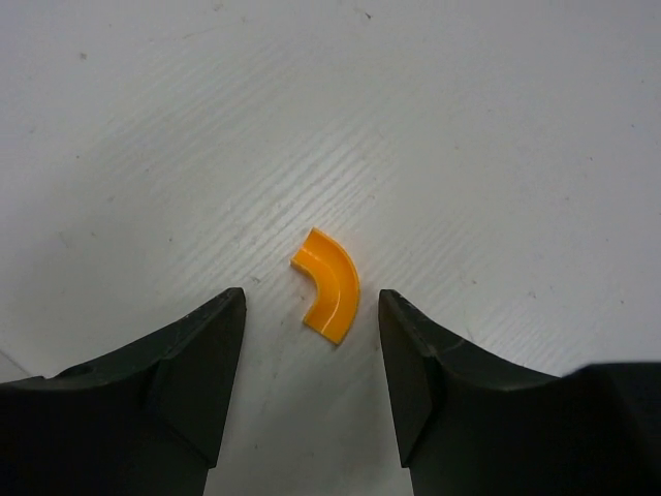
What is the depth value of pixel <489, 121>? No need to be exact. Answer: 0.18 meters
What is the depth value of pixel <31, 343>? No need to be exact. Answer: 0.15 meters
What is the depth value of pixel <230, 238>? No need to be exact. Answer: 0.16 meters
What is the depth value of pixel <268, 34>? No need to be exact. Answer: 0.18 meters
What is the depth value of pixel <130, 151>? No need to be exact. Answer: 0.16 meters
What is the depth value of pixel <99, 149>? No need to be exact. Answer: 0.16 meters
